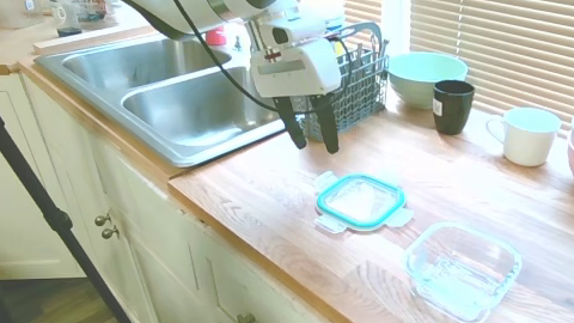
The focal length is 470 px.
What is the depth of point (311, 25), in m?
0.65
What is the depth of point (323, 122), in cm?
71.3
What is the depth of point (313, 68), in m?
0.65
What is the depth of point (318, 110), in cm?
70.4
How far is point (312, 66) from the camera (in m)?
0.65
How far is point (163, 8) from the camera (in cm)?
59.7
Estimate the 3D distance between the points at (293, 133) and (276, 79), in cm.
9.9
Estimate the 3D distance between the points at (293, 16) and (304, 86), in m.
0.10
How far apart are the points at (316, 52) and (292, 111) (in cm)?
16.3
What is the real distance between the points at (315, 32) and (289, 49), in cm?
4.2
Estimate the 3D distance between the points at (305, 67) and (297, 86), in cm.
4.7
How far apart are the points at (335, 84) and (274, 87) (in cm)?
13.8
